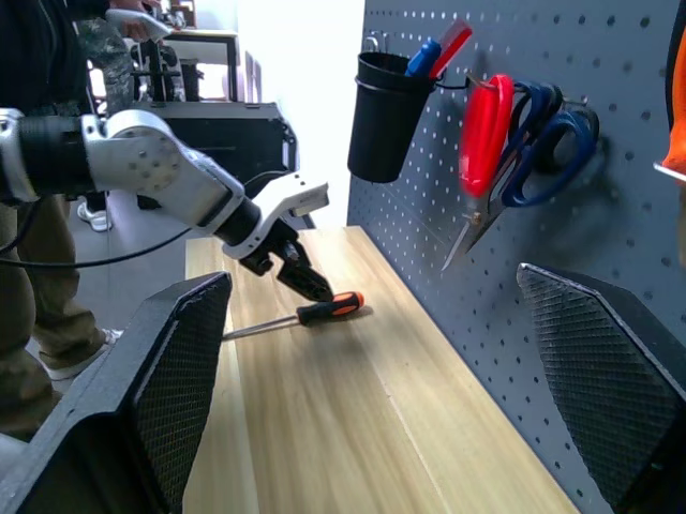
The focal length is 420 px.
range to the spot at (x=129, y=166) ... 32 cm
additional distance the spot at (x=586, y=178) beyond the spot at (x=617, y=307) ... 22 cm
the spot at (x=109, y=163) depth (from camera) ... 31 cm
